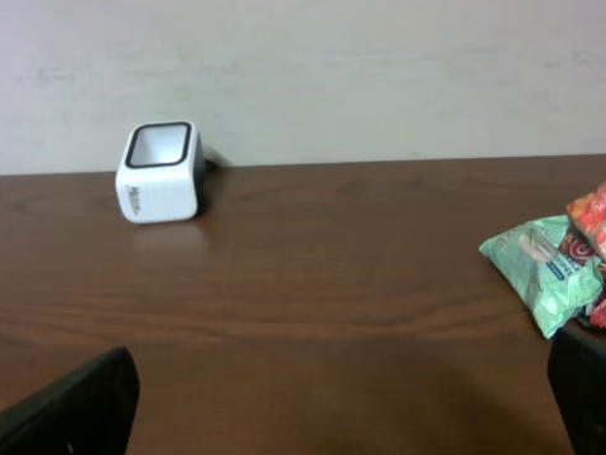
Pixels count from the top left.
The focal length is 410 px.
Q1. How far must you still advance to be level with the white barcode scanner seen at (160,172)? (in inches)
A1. 14.7 inches

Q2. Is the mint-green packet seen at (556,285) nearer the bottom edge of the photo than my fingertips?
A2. no

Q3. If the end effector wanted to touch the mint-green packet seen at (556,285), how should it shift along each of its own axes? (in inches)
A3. right: 6.6 inches, down: 3.8 inches and forward: 7.5 inches

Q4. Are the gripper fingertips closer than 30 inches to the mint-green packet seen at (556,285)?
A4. yes

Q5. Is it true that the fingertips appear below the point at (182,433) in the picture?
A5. no

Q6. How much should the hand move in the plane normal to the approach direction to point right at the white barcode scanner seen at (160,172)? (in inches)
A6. left: 7.7 inches and down: 2.6 inches

